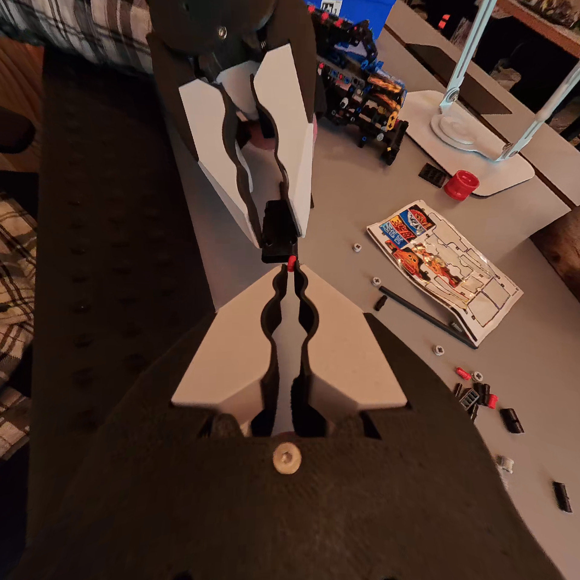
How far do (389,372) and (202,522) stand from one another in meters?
0.056

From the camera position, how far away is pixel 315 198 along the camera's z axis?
257 millimetres

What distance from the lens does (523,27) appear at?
1.261 m

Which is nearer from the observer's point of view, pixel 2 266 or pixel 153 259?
pixel 153 259

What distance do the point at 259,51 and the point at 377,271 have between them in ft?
0.585

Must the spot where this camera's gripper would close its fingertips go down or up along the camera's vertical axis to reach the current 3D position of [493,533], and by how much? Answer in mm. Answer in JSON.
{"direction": "down", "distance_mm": 55}

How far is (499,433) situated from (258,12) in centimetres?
30.9

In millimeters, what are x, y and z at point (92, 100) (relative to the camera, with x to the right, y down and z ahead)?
(-186, -178, 229)

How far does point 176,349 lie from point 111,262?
12.4 centimetres

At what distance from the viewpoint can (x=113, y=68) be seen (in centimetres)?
24.8

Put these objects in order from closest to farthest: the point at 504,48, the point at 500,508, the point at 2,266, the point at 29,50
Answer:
the point at 500,508 < the point at 2,266 < the point at 29,50 < the point at 504,48

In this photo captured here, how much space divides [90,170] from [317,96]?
7.17 inches

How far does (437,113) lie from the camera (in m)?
0.391

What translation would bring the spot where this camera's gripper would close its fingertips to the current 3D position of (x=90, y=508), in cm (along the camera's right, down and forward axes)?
(-3.8, 5.6, -10.7)

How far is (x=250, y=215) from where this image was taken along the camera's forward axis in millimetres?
153

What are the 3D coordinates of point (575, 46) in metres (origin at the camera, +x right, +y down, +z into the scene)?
(1.256, -1.068, 1.069)

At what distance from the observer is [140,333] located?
14.7 centimetres

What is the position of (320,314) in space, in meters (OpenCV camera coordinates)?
(0.012, 0.010, 0.094)

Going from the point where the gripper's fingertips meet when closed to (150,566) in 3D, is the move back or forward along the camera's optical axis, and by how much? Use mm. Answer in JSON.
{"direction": "back", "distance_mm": 115}

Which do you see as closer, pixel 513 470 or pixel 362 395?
pixel 362 395

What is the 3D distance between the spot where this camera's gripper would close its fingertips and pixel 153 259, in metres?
0.098

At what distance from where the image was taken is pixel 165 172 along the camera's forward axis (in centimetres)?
21.3

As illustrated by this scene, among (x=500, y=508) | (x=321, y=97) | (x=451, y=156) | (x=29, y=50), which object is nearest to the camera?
(x=500, y=508)

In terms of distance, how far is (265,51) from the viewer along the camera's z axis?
13.9 cm

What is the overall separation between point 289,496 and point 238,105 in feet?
0.686

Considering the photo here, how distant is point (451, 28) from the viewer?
180.9 centimetres

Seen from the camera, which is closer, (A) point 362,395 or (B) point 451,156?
(A) point 362,395
